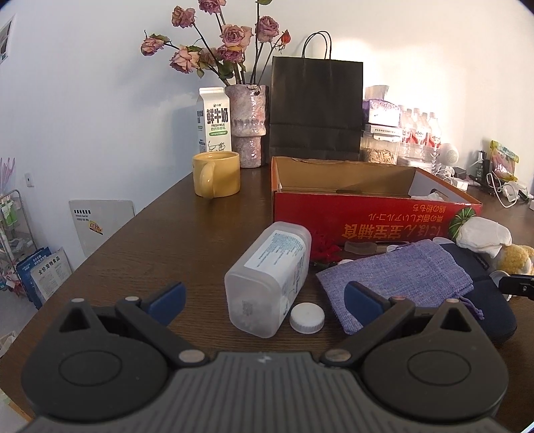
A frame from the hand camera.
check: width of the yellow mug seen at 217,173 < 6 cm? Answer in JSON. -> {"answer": false}
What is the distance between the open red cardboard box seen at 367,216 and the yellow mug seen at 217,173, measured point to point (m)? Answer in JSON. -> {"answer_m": 0.279}
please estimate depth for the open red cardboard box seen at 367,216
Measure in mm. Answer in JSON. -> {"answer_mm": 285}
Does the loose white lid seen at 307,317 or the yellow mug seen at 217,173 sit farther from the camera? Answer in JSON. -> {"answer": "yellow mug"}
